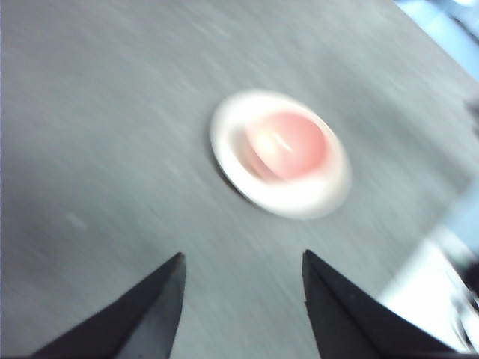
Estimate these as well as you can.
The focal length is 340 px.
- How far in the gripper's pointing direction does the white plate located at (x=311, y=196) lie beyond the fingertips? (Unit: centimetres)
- It's 33.6 centimetres.
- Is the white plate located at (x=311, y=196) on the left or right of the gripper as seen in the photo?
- Hmm, right.
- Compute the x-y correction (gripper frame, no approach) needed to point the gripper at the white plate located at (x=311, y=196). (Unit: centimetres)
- It's 9.3 centimetres right and 11.9 centimetres down.
